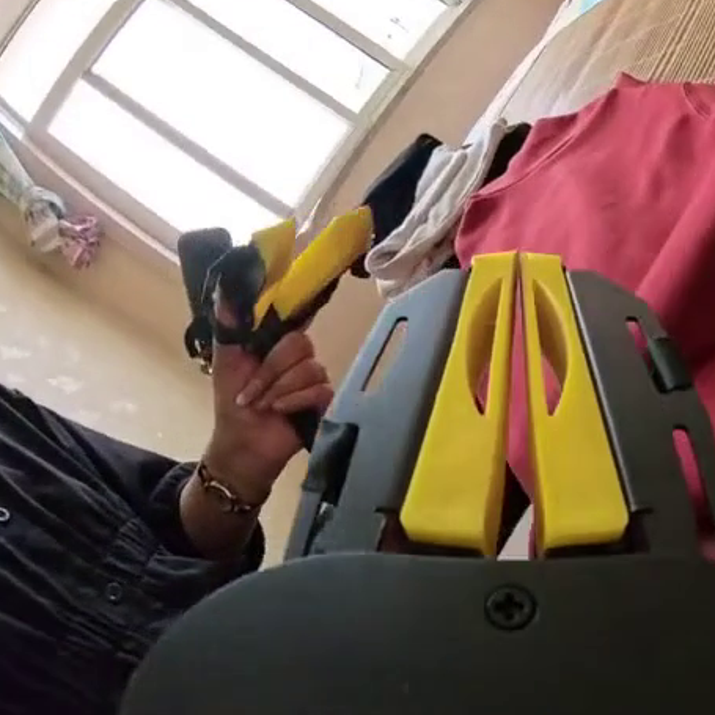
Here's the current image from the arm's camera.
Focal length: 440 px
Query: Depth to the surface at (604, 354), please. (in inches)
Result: 3.0 inches
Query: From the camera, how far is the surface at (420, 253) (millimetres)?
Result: 701 millimetres
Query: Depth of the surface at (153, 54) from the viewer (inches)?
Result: 73.0 inches
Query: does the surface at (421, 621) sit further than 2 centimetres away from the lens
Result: yes
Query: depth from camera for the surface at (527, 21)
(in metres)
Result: 1.594 metres
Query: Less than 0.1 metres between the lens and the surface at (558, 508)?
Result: yes
